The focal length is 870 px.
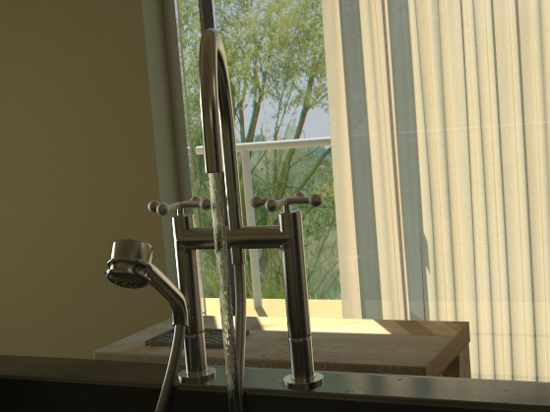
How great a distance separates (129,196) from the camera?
389 centimetres

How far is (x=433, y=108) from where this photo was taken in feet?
10.5

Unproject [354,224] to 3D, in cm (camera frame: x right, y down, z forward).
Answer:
(31, 7, 340)

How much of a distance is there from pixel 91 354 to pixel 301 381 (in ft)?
10.2

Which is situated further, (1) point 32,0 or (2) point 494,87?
(1) point 32,0

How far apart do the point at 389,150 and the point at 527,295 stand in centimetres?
74

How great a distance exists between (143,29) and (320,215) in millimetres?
1108

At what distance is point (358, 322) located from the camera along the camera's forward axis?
2.96m

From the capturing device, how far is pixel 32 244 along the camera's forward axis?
4.16 m

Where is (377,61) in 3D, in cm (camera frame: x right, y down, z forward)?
(39, -55, 327)

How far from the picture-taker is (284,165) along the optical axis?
12.2 feet

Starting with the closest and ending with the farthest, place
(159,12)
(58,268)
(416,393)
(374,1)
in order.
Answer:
(416,393) → (374,1) → (159,12) → (58,268)

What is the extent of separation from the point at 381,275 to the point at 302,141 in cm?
69

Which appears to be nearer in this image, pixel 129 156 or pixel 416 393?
pixel 416 393

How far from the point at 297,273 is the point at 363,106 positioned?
89.2 inches

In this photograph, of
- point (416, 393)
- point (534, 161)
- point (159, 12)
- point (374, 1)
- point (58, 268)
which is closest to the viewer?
point (416, 393)

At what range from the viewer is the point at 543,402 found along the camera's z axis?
0.99 meters

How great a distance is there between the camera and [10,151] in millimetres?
4156

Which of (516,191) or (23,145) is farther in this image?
(23,145)

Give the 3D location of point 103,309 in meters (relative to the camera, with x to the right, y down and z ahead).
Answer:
(-0.78, 0.47, 4.03)

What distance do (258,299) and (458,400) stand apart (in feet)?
9.37

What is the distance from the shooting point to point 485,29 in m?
3.08

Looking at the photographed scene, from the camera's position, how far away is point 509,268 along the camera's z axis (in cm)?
314
